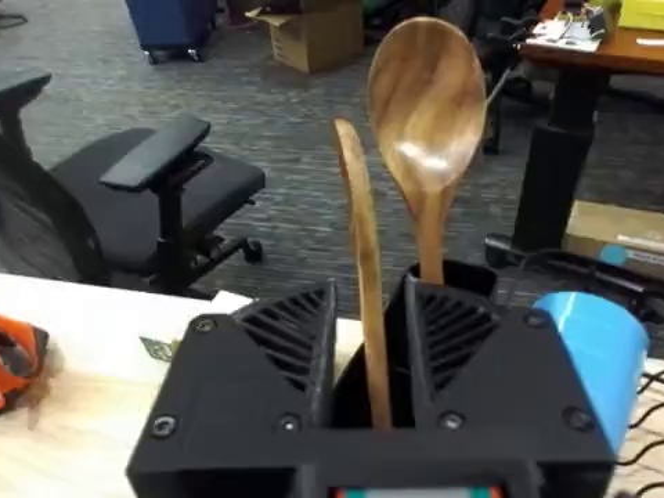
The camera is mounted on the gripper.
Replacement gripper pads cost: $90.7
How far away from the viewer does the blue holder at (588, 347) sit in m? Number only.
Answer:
0.29
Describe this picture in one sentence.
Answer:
A black gripper is over a light tabletop with two wooden utensils and a blue cup, with an office chair, cardboard boxes and a grey carpet behind.
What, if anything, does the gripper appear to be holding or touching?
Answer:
It appears to have a wooden utensil between its black jaws.
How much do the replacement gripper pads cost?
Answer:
$90.7
